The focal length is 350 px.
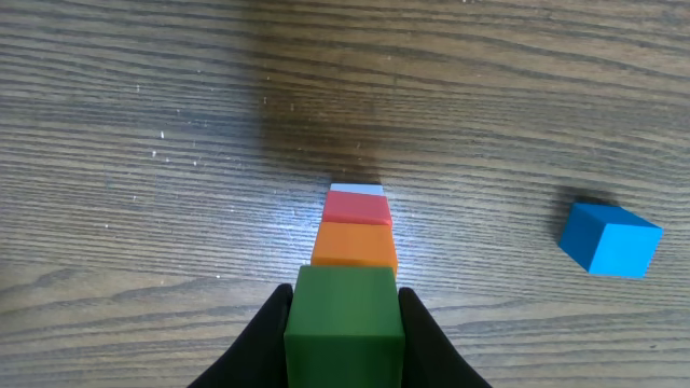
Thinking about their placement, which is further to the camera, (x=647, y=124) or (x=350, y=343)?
(x=647, y=124)

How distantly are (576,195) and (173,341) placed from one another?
240 mm

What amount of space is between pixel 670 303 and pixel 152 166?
0.290 m

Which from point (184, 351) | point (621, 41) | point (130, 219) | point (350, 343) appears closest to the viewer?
point (350, 343)

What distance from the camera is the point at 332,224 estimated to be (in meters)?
0.125

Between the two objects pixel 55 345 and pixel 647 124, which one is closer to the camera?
pixel 647 124

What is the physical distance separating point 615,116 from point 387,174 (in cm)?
11.0

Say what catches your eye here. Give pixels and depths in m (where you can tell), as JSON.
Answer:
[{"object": "orange cube", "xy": [356, 247], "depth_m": 0.112}, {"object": "green cube", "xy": [345, 317], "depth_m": 0.080}, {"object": "blue cube", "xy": [609, 239], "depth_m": 0.157}, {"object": "white cube", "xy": [356, 189]}]

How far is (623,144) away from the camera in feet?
0.555

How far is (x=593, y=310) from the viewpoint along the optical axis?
20.0 cm

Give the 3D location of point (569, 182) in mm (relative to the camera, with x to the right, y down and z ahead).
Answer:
(113, -7, 175)

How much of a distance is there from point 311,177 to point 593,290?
6.63 inches

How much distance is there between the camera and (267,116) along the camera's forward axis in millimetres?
168

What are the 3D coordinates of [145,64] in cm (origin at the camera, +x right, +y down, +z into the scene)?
(-9.2, -6.2, 16.2)

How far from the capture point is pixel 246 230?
0.615 ft

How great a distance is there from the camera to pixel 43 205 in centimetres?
18.5

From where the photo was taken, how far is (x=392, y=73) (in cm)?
16.1

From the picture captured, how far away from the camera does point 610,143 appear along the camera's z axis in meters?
0.169
